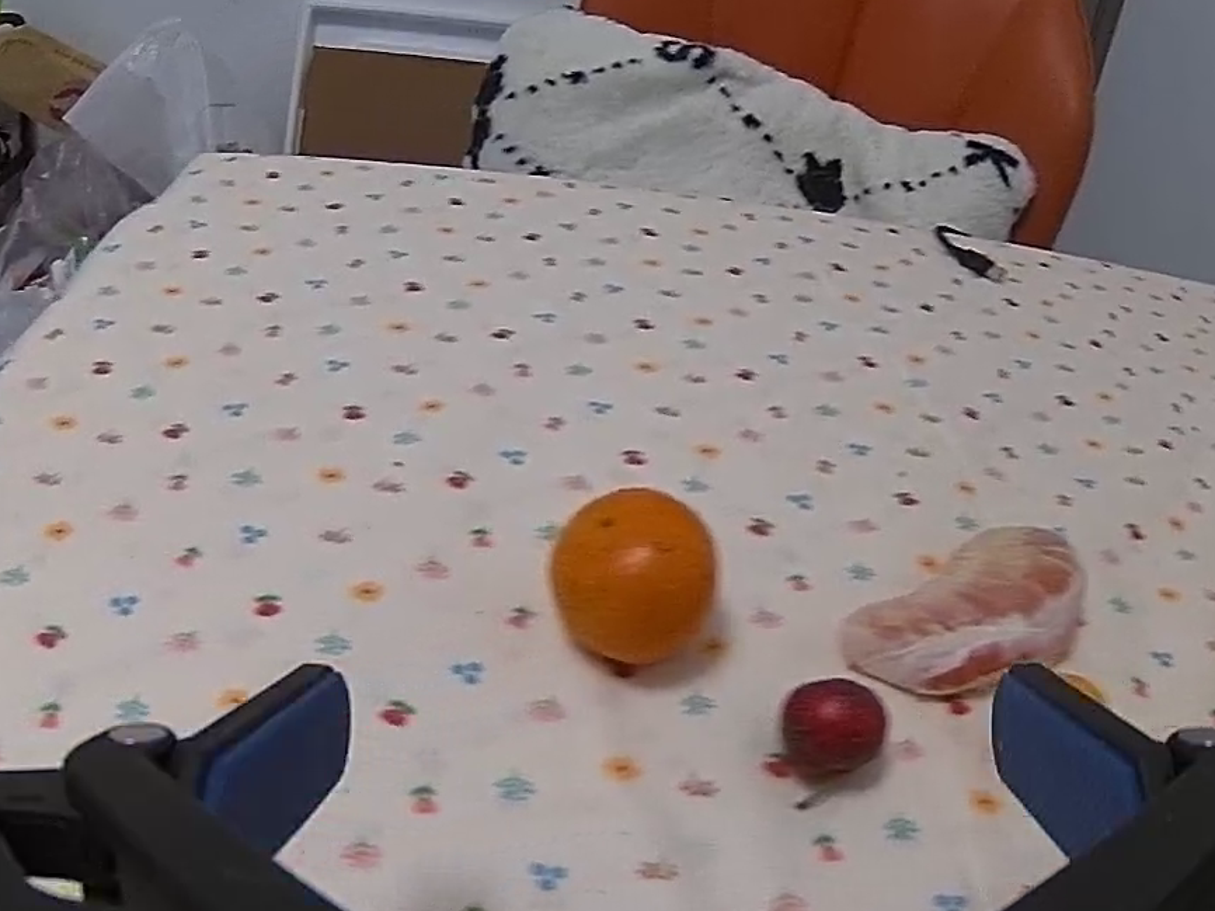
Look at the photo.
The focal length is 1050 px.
The vertical direction in the picture that takes the small red fruit at 831,723 to the white cushion at 744,124 is up.
Camera depth of the peeled pomelo segment relative to the white cushion at 744,124: closer.
The peeled pomelo segment, compared to the white cushion at 744,124, appears on the right side in the image.
